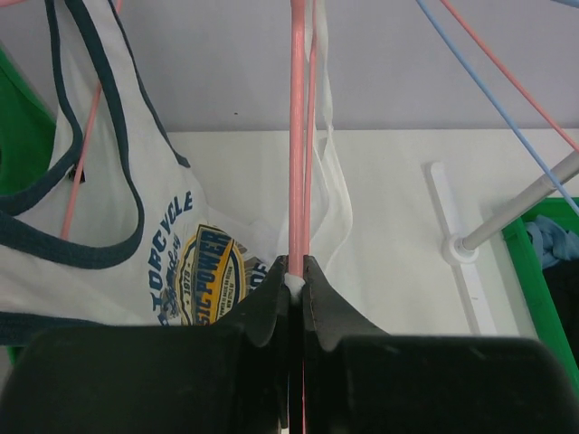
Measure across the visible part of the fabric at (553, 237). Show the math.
Actual size ≈ 8.0 cm
Edges: (546, 217), (562, 259)
Apparent size = √((562 - 546)² + (259 - 217)²) = 45 px
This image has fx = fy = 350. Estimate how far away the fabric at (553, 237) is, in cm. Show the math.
Distance = focal length · actual size / apparent size = 350 · 8.0 / 45 = 62.2 cm
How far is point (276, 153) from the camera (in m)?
0.706
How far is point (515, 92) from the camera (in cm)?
70.3
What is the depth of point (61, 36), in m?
0.258
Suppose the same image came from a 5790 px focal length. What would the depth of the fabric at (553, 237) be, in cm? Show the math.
Distance = focal length · actual size / apparent size = 5790 · 8.0 / 45 = 1029.3 cm
